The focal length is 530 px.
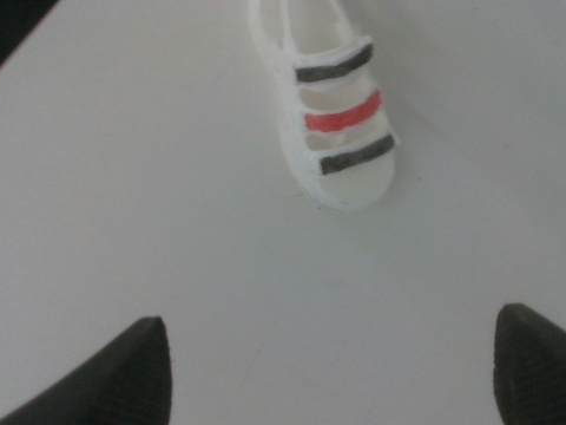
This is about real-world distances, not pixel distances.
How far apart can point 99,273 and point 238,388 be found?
0.09 m

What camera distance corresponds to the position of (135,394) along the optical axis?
3.85 inches

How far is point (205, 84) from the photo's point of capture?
0.29 m

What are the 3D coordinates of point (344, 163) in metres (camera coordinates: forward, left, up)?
(0.281, -0.033, 0.026)

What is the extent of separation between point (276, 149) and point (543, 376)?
0.22 metres

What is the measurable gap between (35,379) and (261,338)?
0.11 m

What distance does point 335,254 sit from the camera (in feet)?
0.98

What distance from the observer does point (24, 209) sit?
0.28m

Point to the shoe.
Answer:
(331, 108)

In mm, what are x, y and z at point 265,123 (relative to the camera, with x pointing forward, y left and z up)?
(294, 9, 49)

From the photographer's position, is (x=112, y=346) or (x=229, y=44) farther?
(x=229, y=44)

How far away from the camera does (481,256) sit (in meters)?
0.31

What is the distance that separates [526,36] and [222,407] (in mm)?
279

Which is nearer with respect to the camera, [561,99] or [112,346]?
[112,346]

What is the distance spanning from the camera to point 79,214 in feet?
0.93

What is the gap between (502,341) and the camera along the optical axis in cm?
11.0

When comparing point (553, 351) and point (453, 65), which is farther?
point (453, 65)

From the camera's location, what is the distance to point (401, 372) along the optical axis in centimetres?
30.0
